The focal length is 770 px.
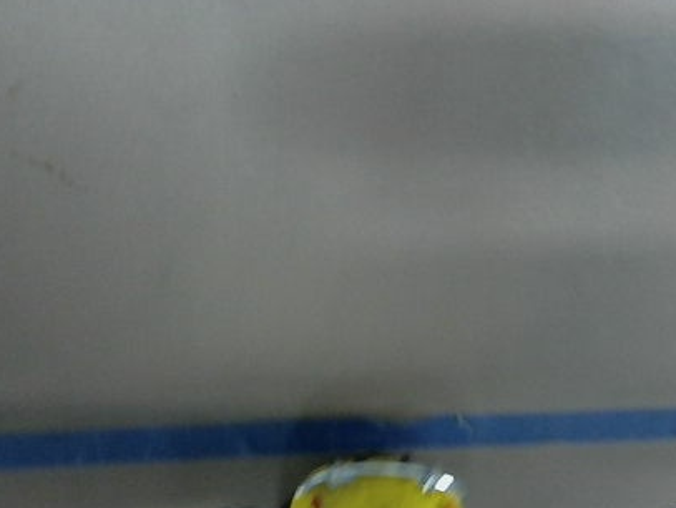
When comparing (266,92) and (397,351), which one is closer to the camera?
(266,92)

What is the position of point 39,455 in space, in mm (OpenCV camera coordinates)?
(-77, 53, 206)

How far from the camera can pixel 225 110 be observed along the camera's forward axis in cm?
18.4

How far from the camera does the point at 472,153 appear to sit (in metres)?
0.19

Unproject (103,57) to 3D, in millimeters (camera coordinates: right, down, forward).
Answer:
(-53, -45, 179)

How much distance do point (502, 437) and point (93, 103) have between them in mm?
139

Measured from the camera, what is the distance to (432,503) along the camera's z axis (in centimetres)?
18.4

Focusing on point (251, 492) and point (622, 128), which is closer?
point (622, 128)

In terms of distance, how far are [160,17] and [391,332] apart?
96 mm

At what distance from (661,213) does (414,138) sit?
71 millimetres

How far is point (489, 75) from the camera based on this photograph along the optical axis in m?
0.19

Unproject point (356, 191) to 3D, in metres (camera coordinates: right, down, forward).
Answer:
(0.005, -0.016, 0.193)

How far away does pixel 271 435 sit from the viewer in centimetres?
21.0

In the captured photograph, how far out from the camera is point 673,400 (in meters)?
0.22

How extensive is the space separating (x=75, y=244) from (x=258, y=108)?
0.06 metres

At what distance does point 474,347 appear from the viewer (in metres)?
0.21

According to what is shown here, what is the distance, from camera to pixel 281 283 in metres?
0.20

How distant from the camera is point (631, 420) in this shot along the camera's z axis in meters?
0.22

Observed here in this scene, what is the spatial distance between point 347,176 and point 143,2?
6.1cm

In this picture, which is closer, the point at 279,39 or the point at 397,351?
the point at 279,39

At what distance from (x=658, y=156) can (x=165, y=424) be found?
148 mm
